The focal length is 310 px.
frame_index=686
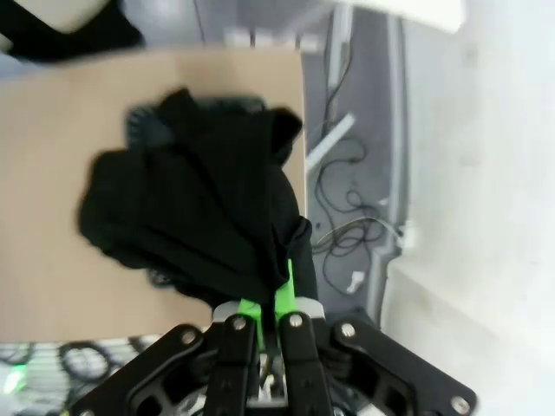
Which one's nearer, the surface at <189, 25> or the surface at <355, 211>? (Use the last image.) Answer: the surface at <189, 25>
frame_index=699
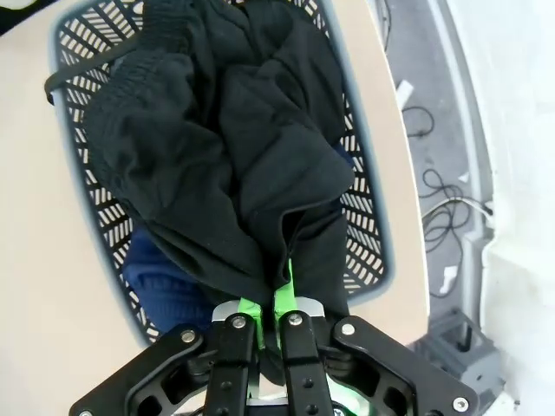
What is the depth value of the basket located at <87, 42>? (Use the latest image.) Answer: roughly 0.22 m
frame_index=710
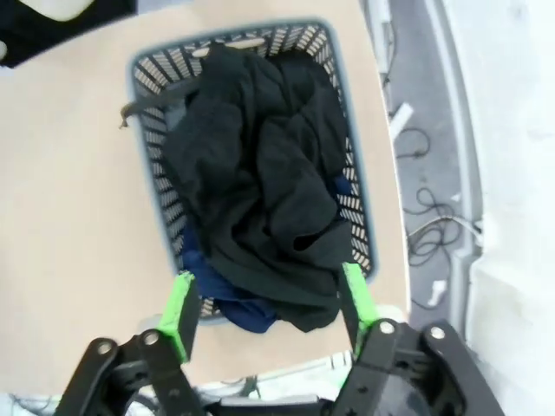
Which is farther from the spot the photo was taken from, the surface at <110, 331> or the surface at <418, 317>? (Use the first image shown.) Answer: the surface at <418, 317>
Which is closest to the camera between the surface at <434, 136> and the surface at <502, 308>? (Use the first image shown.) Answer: the surface at <502, 308>
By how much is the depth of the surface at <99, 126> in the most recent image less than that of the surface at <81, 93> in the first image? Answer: 0.10 m
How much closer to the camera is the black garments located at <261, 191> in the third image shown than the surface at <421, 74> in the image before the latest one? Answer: 0.98 m
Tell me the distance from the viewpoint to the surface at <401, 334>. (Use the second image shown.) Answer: roughly 0.42 m
